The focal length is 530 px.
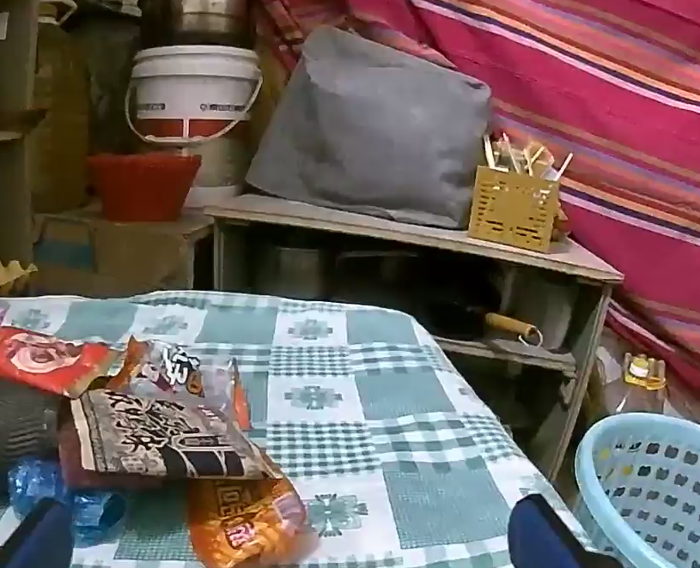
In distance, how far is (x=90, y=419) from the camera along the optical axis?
27.0 centimetres

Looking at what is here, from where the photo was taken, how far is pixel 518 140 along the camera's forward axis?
1.180 metres

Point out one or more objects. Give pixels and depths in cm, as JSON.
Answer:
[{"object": "orange wrapper", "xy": [248, 519], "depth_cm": 26.2}, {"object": "light blue basket", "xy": [699, 523], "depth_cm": 40.6}]

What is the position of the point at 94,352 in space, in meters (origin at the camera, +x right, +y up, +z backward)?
(-0.193, -0.049, -0.365)

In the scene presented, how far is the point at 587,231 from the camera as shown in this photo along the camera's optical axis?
1.208 m

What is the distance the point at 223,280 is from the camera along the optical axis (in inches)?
39.89

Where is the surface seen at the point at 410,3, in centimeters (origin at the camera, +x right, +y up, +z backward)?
(16.7, 70.2, -118.2)

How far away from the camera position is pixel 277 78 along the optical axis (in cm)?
126.9

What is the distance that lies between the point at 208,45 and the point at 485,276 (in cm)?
79.9

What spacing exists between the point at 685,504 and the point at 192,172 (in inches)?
37.64

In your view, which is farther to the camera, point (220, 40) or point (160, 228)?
point (220, 40)

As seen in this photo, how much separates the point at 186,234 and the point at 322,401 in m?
0.536

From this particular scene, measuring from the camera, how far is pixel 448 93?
3.107ft

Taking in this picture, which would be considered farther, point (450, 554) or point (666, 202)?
point (666, 202)

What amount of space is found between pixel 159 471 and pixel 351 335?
358mm

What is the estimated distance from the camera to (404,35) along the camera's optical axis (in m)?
1.181

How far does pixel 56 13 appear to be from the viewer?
954 millimetres

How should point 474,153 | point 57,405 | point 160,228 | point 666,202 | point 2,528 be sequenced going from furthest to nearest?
point 666,202 > point 474,153 > point 160,228 > point 57,405 > point 2,528
